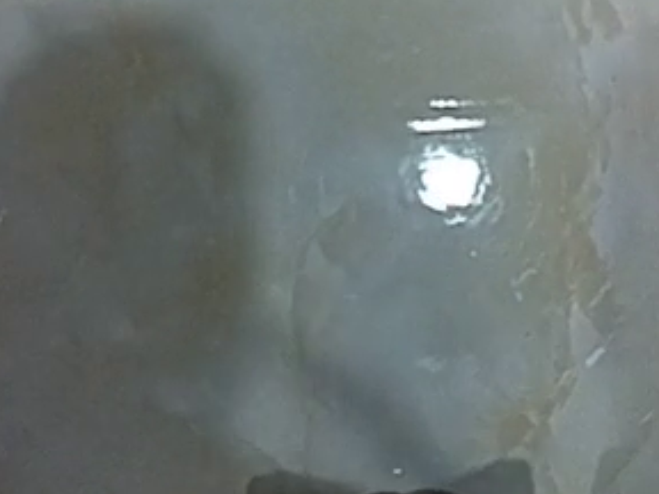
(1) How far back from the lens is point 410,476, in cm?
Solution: 11.4
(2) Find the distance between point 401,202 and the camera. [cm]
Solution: 11.0
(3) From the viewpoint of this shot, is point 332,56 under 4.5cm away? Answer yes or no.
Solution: No.
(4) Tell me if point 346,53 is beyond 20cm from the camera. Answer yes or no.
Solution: No.
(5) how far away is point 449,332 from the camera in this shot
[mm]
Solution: 112
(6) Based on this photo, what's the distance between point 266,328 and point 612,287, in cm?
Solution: 5.2
